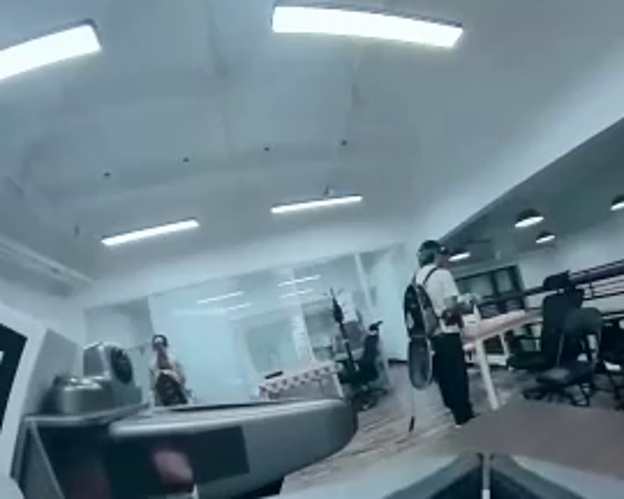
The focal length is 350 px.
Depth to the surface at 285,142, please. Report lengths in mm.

4849 mm

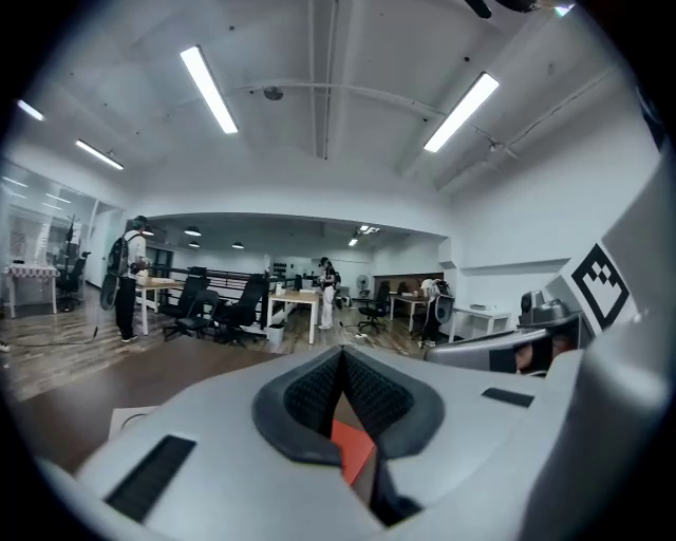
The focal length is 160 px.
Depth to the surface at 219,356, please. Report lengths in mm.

484 mm

